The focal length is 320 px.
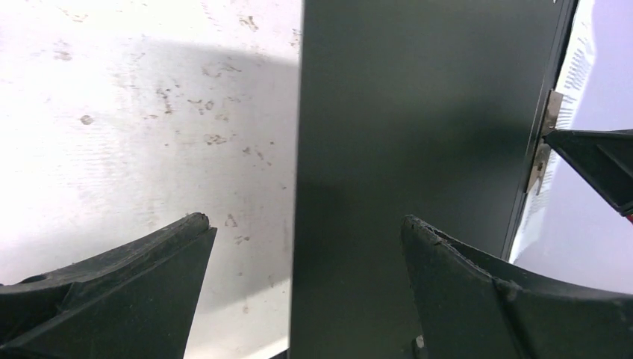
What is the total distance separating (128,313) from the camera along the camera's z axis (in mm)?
84

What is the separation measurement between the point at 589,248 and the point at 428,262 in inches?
29.63

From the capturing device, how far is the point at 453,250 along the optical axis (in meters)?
0.097

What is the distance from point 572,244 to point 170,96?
79.6 cm

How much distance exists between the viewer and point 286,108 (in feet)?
1.188

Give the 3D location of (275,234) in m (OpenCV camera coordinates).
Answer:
(-0.041, 0.054, 0.344)

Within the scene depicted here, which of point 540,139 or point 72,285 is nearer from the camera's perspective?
point 72,285

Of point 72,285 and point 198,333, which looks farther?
point 198,333

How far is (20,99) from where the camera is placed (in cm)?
21.1

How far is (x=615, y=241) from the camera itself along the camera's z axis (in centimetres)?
61.7

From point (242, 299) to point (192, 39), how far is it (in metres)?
0.249

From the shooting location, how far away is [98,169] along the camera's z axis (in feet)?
0.783

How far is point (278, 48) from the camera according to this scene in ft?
1.181

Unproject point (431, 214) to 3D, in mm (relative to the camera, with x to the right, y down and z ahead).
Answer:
(75, 20, 208)

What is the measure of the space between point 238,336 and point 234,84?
24.5cm

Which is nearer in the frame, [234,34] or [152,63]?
[152,63]

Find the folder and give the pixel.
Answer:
(403, 112)

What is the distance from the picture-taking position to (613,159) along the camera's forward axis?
0.853ft

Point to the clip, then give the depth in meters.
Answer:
(548,123), 0.302 meters
